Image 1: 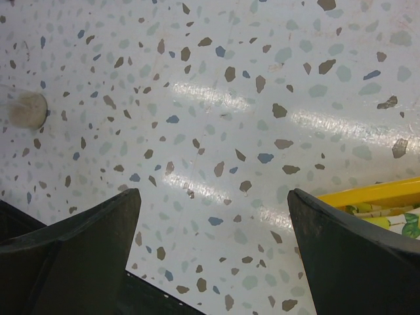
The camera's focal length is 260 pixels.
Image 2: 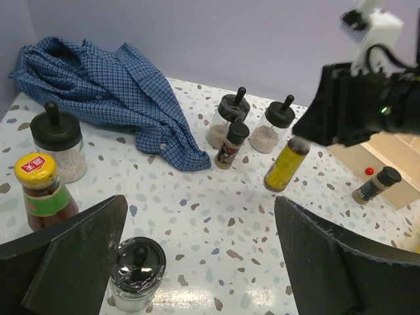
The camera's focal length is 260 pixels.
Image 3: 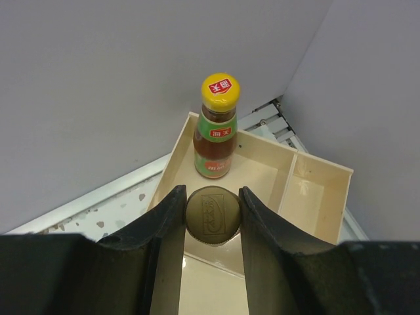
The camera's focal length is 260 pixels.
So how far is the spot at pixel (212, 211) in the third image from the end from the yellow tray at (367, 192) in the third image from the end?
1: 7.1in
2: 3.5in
1: 7.1in
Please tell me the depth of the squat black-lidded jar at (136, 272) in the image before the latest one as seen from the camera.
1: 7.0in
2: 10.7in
2: 10.7in
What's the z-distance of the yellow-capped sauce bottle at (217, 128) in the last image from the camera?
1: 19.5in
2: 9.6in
2: 9.6in
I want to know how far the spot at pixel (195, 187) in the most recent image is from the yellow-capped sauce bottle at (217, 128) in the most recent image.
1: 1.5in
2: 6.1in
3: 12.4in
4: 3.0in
2: 6.1in
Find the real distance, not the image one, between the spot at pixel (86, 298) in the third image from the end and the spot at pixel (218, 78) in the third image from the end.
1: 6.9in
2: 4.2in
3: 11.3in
3: 11.3in
